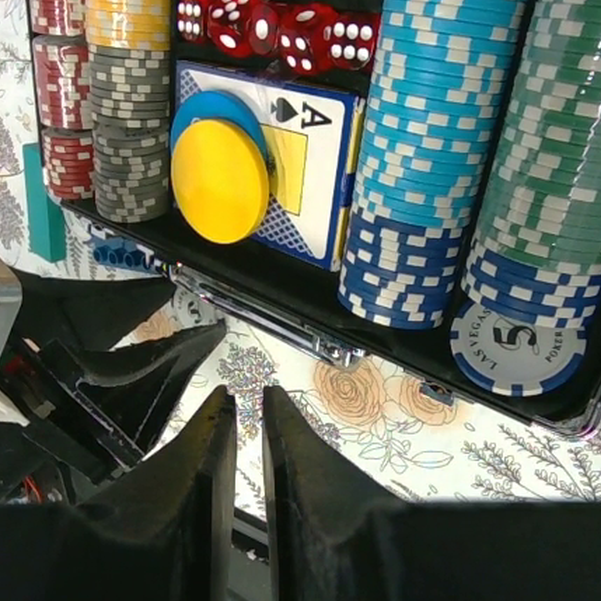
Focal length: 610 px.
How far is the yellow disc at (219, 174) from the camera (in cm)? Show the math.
Real size ≈ 4.9 cm
Opposite edges: (219, 119), (219, 243)
Apparent size = 243 - 119 = 124 px
Depth = focal length * real size / apparent size = 610 * 4.9 / 124 = 24.1 cm
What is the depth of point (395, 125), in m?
0.177
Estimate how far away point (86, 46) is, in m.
0.276
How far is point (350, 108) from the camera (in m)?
0.207
